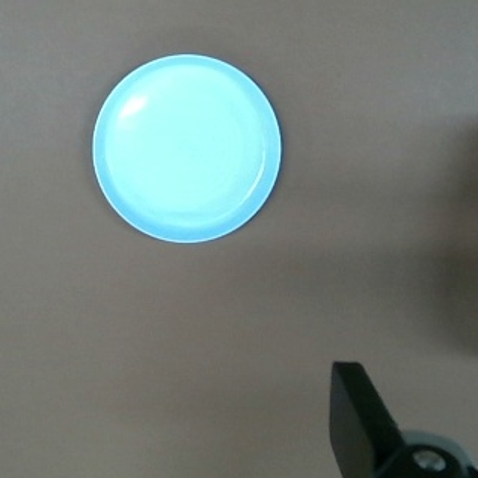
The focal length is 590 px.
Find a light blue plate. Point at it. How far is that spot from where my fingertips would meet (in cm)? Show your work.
Where the fingertips would meet: pixel (158, 394), depth: about 16.4 cm
Light blue plate: pixel (187, 133), depth: about 58.9 cm
Ahead = object depth - fingertip depth = 58.9 - 16.4 = 42.5 cm
Right of the fingertips: about 0.3 cm
Down from the fingertips: about -10.3 cm
Distance = sqrt(ahead^2 + right^2 + down^2) = sqrt(42.5^2 + 0.3^2 + (-10.3)^2) = 43.7 cm
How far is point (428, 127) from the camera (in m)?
0.596
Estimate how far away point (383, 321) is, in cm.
61.1
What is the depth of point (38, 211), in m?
0.600
